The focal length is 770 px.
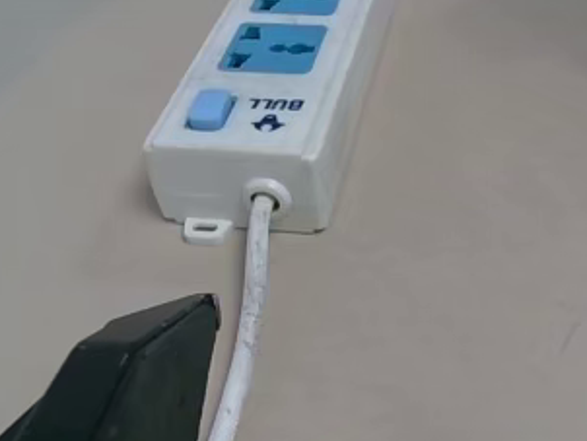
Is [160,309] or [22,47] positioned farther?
[22,47]

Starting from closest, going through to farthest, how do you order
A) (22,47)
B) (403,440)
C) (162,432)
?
1. (162,432)
2. (403,440)
3. (22,47)

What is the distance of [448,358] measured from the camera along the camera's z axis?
0.21 metres

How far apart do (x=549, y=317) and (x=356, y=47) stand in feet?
0.39

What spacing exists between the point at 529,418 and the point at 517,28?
7.71 inches

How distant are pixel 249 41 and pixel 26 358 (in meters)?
0.13

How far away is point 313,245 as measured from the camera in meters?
0.25

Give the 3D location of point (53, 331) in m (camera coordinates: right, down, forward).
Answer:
(-0.072, 0.034, 0.241)

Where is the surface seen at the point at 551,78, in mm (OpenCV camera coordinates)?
(102, -57, 299)

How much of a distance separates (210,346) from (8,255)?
189mm

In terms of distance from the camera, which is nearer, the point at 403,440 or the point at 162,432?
the point at 162,432

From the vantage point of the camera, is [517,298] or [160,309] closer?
[160,309]

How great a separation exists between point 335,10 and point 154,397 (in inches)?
9.09

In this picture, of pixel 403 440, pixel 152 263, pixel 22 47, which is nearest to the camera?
pixel 403 440

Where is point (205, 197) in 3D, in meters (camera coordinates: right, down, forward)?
(-0.027, -0.007, 0.252)

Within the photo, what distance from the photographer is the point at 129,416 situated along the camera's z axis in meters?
0.07

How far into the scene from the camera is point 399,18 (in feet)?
1.14

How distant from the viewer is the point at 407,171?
0.27m

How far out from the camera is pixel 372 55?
1.003 ft

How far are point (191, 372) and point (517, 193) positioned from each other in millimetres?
184

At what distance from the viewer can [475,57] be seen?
0.32 meters

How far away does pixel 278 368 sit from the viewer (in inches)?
8.50

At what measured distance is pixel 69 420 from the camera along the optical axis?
0.226ft
